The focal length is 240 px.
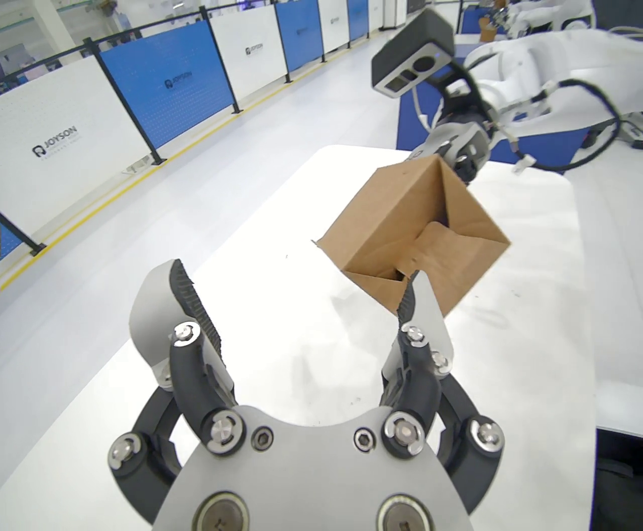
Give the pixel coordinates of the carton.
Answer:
[402, 226]

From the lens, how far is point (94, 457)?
27.2 cm

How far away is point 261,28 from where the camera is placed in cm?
330.1

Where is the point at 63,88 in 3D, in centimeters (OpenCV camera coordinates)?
(-209.5, -154.7, 178.7)

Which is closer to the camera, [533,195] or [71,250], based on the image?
[533,195]

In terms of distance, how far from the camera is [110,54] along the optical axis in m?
2.00

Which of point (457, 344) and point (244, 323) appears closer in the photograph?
point (457, 344)

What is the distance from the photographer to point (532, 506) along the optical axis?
0.621ft

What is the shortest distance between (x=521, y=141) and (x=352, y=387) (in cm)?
103.8

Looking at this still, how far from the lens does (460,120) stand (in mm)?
242

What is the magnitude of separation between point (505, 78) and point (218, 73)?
3891 millimetres

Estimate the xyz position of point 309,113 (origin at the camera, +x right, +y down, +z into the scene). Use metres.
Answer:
(-0.031, -1.972, 2.943)

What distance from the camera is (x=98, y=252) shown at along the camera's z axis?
1.75 m

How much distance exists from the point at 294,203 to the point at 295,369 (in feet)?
1.20

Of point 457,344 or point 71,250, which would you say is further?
point 71,250

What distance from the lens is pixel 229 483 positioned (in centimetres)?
5.0

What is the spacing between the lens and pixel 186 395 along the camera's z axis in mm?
62

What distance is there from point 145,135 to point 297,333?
3.24m
